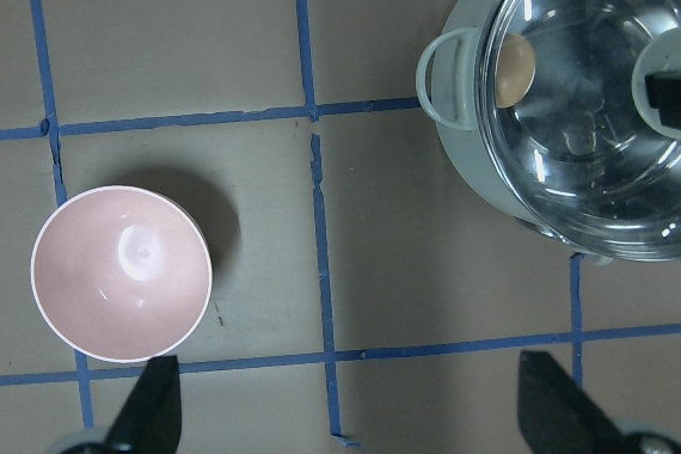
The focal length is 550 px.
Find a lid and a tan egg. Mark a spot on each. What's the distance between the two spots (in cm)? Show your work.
Lid: pixel (578, 94), depth ≈ 47.7 cm
Tan egg: pixel (515, 71), depth ≈ 43.5 cm
Offset in the image plane ≈ 7.2 cm
Depth offset = 47.7 − 43.5 = 4.2 cm
Straight-line distance = √(offset in the image plane² + depth offset²) = √(7.2² + 4.2²) = 8.3 cm
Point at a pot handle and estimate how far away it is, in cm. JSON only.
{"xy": [467, 36], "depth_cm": 38.7}
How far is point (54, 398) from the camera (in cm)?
54.1
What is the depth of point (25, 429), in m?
0.544
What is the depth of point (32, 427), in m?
0.544
